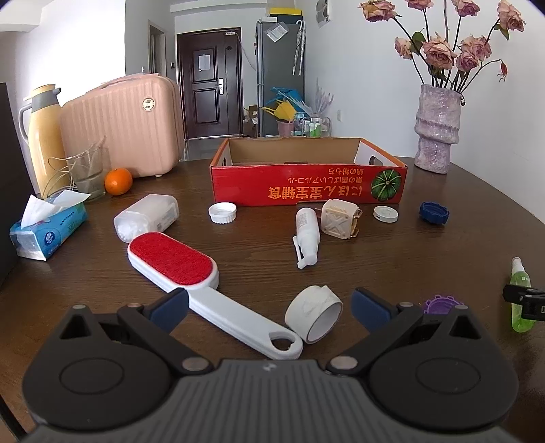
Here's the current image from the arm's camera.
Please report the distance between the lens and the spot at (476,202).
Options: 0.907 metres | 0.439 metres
0.439 metres
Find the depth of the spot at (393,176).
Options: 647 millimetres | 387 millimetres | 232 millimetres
387 millimetres
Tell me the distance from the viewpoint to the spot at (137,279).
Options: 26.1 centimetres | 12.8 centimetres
26.1 centimetres
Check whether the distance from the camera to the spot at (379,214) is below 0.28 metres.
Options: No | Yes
No
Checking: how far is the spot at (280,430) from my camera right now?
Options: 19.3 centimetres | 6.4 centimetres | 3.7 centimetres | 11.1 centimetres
3.7 centimetres
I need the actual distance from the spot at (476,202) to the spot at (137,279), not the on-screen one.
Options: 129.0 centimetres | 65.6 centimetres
65.6 centimetres
